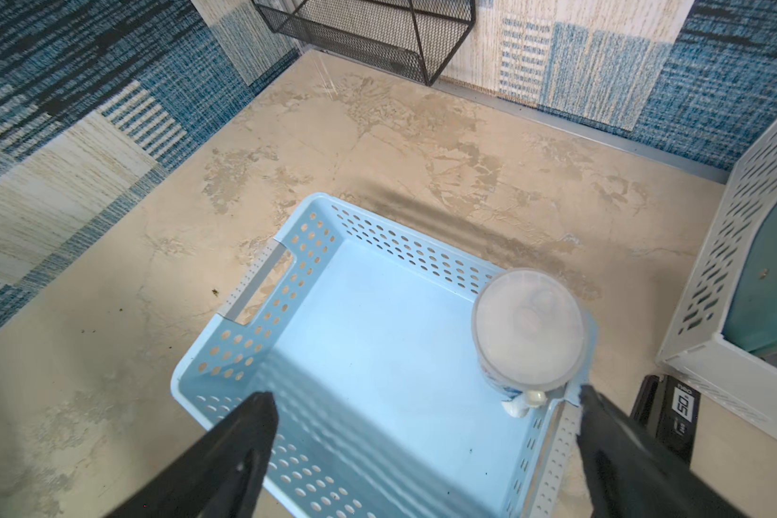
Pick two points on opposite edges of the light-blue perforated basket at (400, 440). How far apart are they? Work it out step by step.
True size ≈ 30.3 cm
Opposite edges: (217, 314), (565, 464)
Size in the image = sqrt((565 - 217)^2 + (464 - 314)^2) = 379 px
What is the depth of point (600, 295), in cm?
33.0
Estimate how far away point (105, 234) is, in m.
0.489
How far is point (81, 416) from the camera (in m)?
0.359
